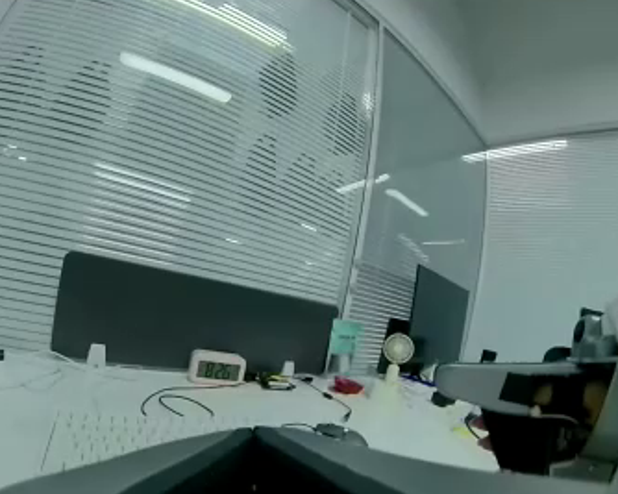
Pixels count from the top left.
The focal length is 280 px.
the keyboard located at column 113, row 428 to point column 519, row 343 straight line = 2183 millimetres
point column 295, row 126 camera range = 934 millimetres
range to the keyboard located at column 113, row 428 = 283 millimetres
